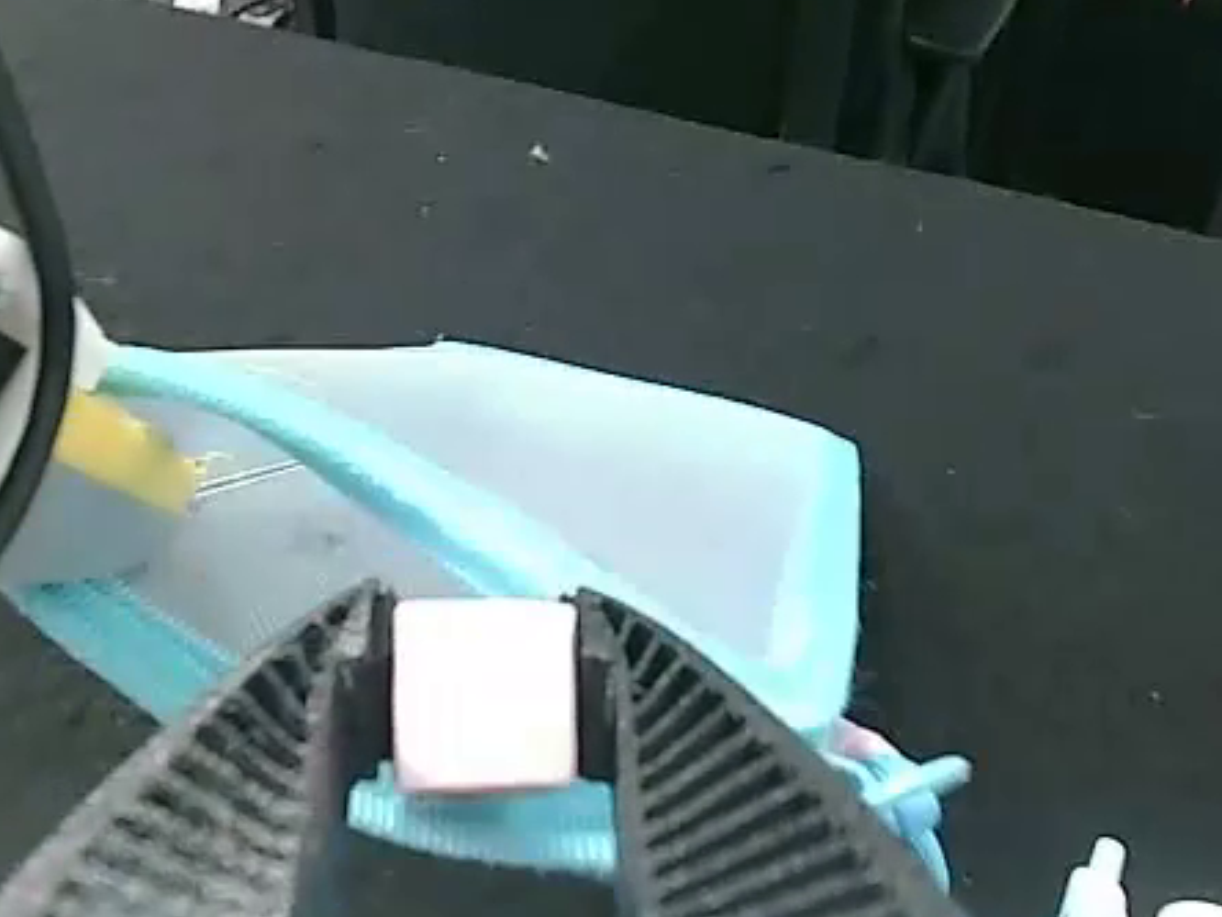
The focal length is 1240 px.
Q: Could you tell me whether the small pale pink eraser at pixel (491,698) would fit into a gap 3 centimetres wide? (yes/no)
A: yes
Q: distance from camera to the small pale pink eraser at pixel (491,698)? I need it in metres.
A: 0.125 metres
